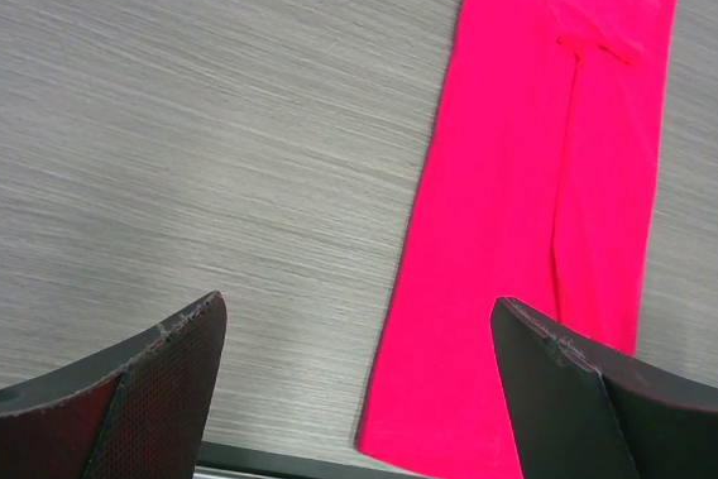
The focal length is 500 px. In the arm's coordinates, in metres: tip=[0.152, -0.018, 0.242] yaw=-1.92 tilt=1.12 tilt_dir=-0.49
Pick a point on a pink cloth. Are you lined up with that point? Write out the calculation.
Pink cloth: at (534, 204)
Going straight down, the gripper lands at: (276, 342)
Gap right in the image ≈ 0.224 m
Gap up in the image ≈ 0.123 m
Image right, in the arm's axes = (cos(yaw), sin(yaw)) = (cos(-1.92), sin(-1.92)) = (-0.342, -0.940)
Image up, in the arm's axes = (-sin(yaw), cos(yaw)) = (0.940, -0.342)
Move = gap right · image right + gap up · image up = 0.224 · (-0.342, -0.940) + 0.123 · (0.940, -0.342) = (0.039, -0.253) m
Goal = tip + move = (0.152, -0.018) + (0.039, -0.253) = (0.191, -0.271) m
Length of the move = √(0.039² + (-0.253)²) = 0.256 m
Lined up (within 0.02 m)? 0.256 ≥ 0.02, so no
